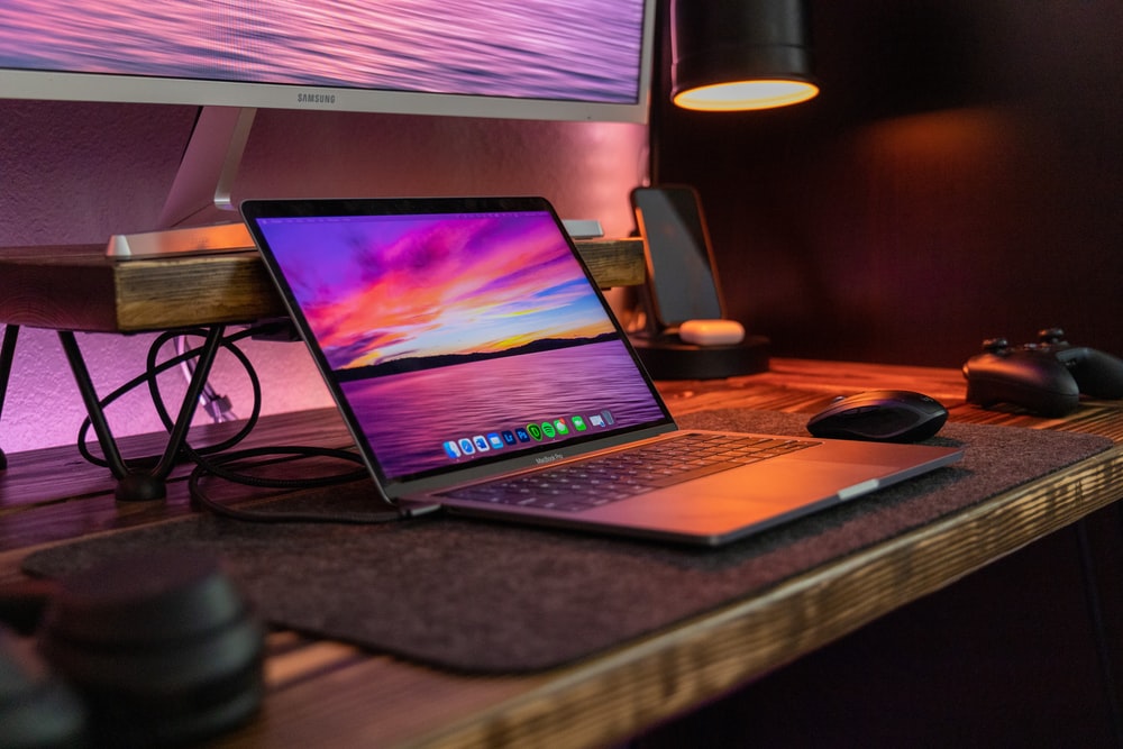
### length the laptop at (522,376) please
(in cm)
37.7 centimetres

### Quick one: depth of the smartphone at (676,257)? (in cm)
145.1 centimetres

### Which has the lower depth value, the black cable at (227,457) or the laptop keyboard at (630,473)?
The laptop keyboard

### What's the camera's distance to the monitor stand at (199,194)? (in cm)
105.5 centimetres

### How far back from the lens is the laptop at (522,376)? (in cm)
96.5 centimetres

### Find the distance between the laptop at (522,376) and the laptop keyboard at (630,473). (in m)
0.119 metres

